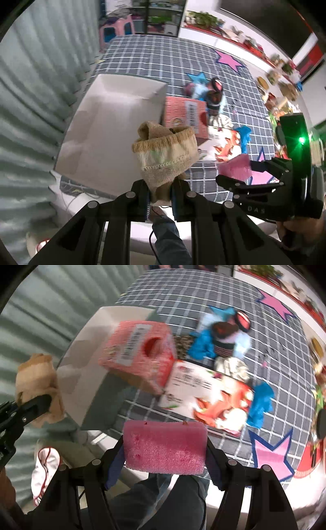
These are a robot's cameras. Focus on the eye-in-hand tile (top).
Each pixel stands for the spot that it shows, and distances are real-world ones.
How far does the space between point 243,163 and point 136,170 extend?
0.253 meters

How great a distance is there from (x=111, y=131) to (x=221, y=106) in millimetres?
359

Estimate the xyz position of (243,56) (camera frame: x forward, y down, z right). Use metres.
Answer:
(1.361, -1.337, 1.364)

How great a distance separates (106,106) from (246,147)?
52.5 centimetres

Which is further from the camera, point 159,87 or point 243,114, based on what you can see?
point 243,114

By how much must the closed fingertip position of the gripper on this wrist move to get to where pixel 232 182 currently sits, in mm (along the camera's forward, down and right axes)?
(14, 24, 100)

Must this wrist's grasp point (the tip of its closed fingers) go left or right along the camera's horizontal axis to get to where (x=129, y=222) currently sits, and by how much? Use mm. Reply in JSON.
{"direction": "left", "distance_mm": 17}

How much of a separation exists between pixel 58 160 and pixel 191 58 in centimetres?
66.9

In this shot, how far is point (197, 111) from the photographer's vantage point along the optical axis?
0.754 ft

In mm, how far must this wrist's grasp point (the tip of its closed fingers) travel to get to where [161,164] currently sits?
49

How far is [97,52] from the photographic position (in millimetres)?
1110

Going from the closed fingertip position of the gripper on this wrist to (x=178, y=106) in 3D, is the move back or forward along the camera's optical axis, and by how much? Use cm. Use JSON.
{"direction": "forward", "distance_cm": 9.8}

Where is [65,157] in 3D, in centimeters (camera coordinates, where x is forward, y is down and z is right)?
(24.5, 4.5, -23.5)

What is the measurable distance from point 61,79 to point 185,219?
3.744 feet

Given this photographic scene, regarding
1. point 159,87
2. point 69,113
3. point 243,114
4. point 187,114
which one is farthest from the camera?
point 69,113

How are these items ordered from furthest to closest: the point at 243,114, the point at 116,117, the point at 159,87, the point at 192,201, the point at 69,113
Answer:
1. the point at 69,113
2. the point at 243,114
3. the point at 116,117
4. the point at 159,87
5. the point at 192,201

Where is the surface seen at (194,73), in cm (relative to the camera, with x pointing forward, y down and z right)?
(47.7, -28.8, 14.8)

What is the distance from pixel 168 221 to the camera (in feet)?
2.054

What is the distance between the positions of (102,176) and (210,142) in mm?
300

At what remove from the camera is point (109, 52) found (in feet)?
1.524

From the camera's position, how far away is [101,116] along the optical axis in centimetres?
35.6

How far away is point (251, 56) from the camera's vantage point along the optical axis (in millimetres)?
1288

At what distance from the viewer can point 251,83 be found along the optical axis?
53.3 cm

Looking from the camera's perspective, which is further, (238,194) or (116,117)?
(116,117)

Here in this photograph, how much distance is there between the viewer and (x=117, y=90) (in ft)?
1.180

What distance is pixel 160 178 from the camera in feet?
0.281

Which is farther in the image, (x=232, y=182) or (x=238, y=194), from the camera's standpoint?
(x=232, y=182)
